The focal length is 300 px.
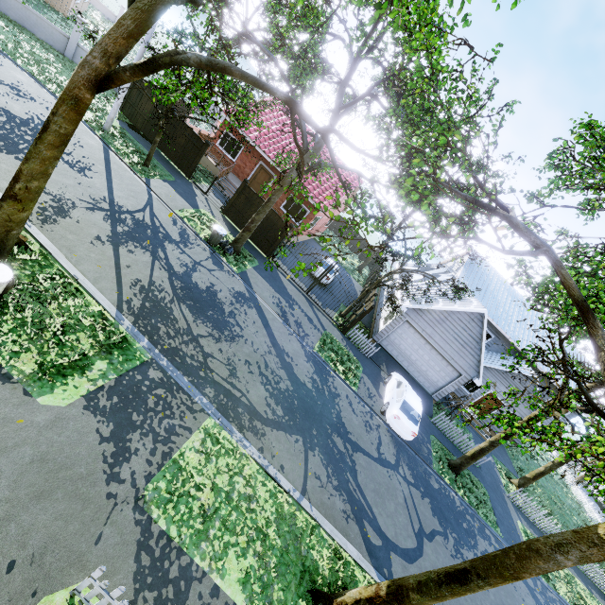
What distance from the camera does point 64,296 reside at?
7848 mm

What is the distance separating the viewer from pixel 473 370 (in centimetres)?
1898

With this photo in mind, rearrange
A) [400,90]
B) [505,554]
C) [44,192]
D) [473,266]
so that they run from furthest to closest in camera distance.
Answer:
[473,266]
[400,90]
[44,192]
[505,554]

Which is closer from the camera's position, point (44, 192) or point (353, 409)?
point (44, 192)

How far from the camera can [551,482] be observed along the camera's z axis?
27.7 metres

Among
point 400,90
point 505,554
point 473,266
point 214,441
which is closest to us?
point 505,554

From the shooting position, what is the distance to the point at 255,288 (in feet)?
50.4

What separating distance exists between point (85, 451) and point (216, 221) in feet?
45.7

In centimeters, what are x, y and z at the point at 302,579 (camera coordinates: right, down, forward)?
(1, 641, 699)

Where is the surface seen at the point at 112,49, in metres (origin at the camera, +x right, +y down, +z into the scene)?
(-3.51, -4.69, 5.61)

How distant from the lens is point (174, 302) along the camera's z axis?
418 inches

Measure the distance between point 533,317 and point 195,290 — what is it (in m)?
30.0

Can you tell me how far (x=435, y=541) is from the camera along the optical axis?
11266mm

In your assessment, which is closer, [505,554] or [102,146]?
[505,554]

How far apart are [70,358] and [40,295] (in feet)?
6.42

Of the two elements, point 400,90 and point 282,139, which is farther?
point 282,139

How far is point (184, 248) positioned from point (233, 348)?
550cm

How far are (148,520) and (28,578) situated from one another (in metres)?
1.75

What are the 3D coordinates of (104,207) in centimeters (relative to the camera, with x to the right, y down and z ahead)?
(-759, -364, 1159)

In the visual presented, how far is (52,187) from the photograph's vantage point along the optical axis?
34.2 feet

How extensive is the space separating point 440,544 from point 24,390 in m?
14.0

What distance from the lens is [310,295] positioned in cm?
1944

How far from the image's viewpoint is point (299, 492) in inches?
342
